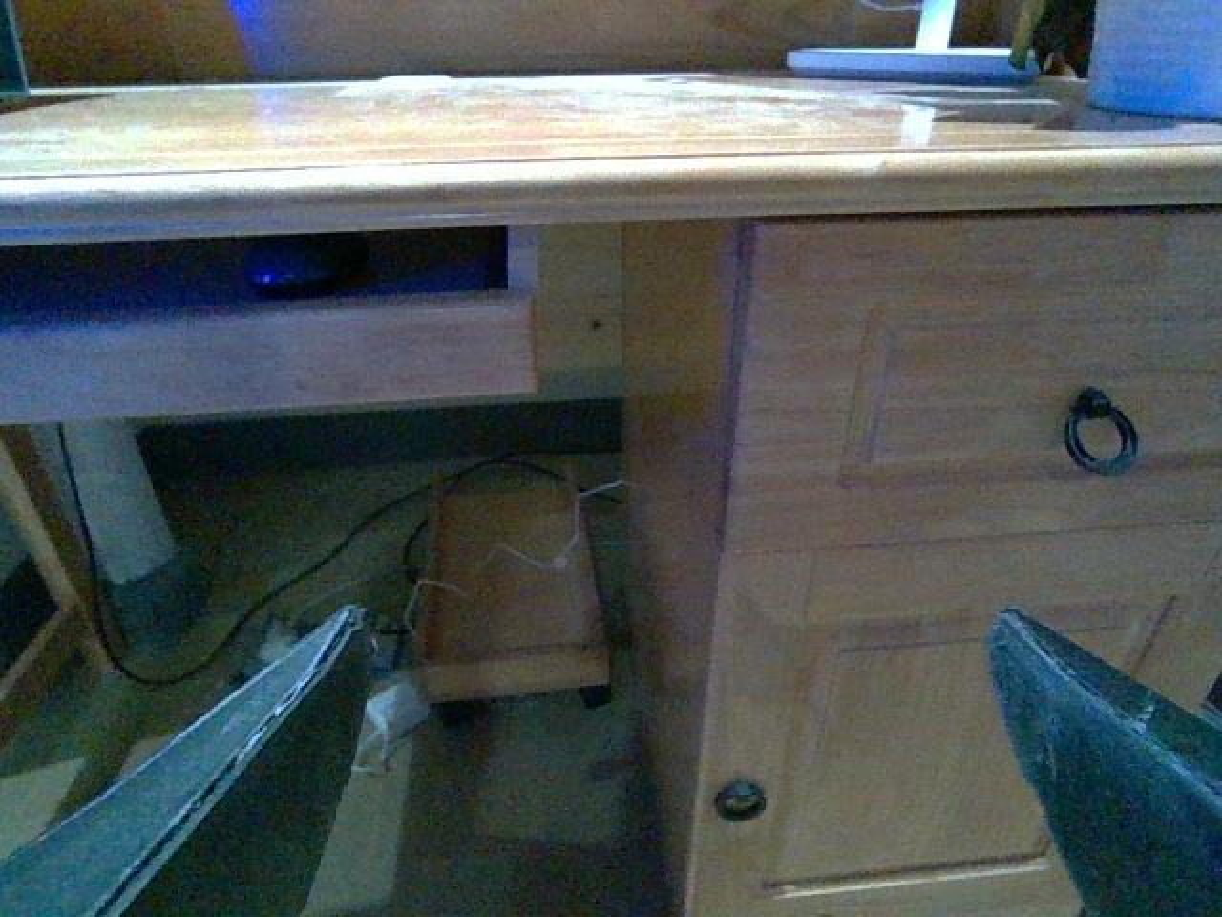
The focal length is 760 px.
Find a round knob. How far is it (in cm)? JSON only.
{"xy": [739, 797], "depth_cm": 58.9}
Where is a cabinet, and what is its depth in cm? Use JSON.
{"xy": [917, 574], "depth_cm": 47.1}
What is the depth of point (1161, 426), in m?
0.419
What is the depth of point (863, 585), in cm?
47.4
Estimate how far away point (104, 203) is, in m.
0.304
